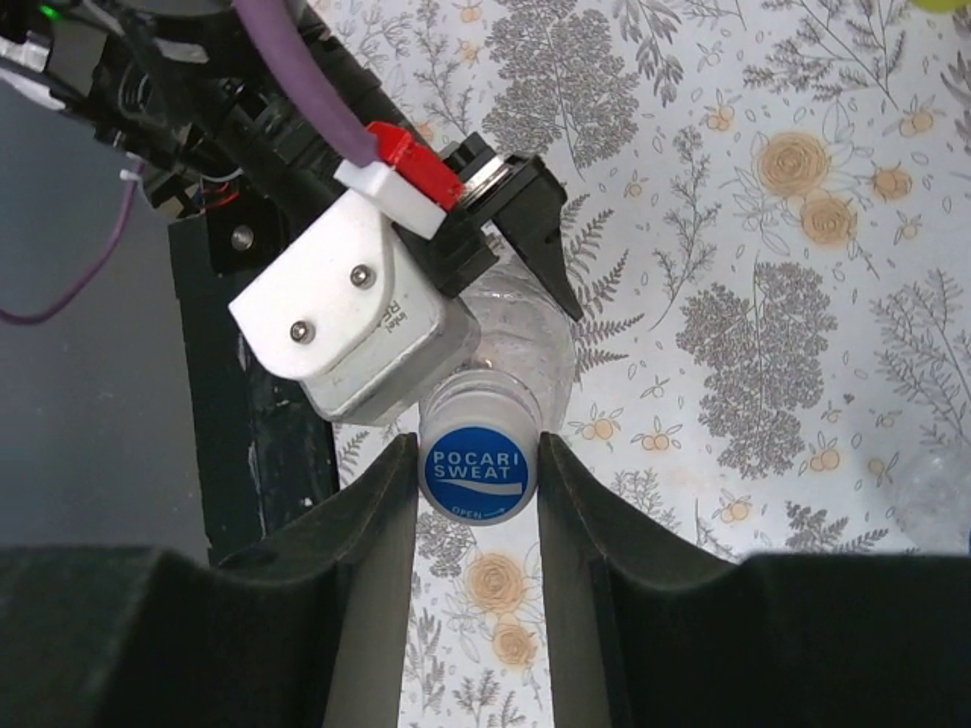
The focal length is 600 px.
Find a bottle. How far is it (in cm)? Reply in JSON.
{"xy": [487, 416], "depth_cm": 13.6}
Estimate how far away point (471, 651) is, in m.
0.405
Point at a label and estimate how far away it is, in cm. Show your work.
Position in the image: (477, 470)
Endpoints: (476, 428), (476, 520)
Size in the image = 520 − 428 = 92 px
Real size ≈ 2.1 cm
Depth = focal length × real size ÷ size in the image = 600 × 2.1 ÷ 92 = 13.7 cm
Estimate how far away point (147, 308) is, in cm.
50.1
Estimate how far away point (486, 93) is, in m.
0.420
